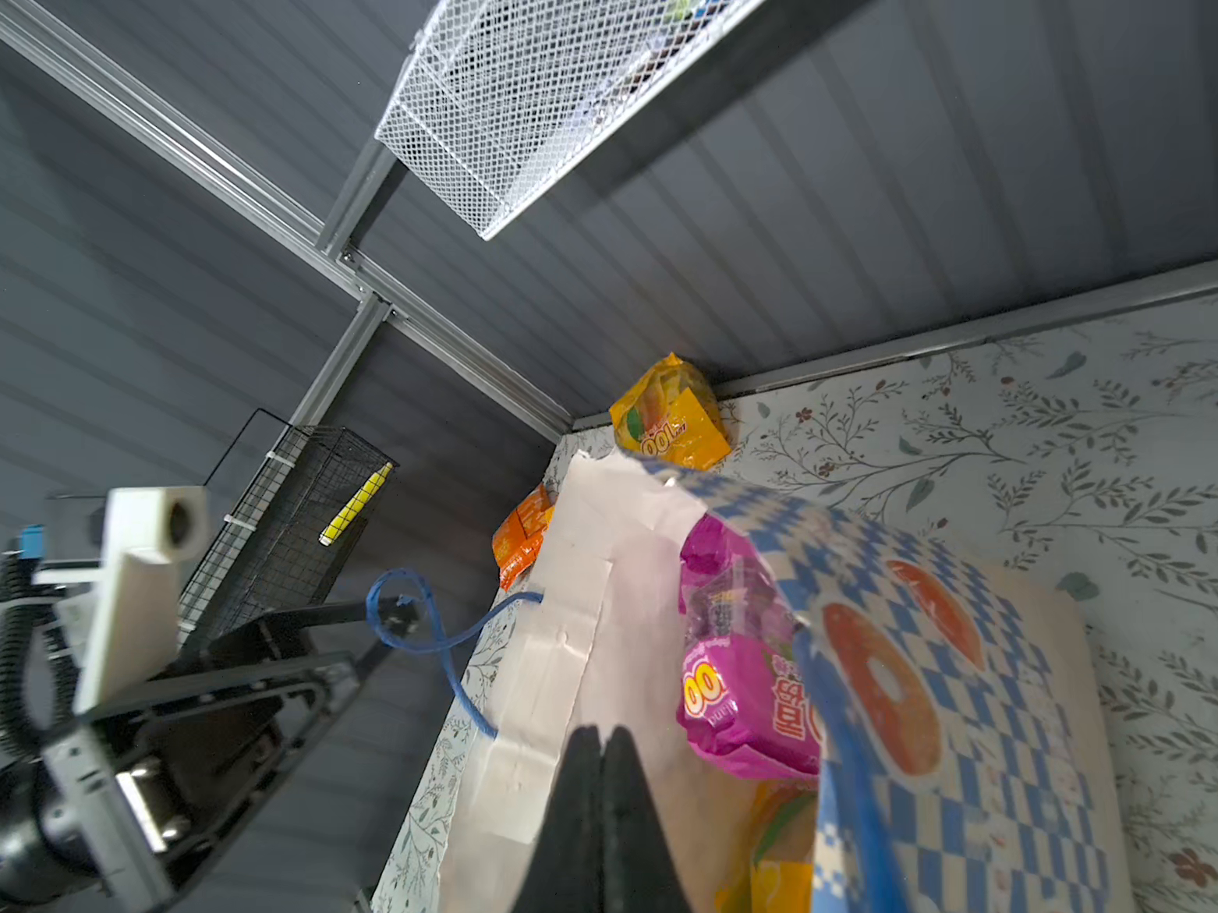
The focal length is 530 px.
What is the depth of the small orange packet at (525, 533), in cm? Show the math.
Physical size: about 12.5 cm
Edges: (499, 567), (551, 501)
Size in pixels = sqrt((551 - 499)^2 + (567 - 501)^2) = 84 px
Depth = focal length * physical size / size in pixels = 530 * 12.5 / 84 = 78.9 cm
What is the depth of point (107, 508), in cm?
21.5
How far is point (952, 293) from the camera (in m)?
0.48
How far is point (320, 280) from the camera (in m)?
0.77
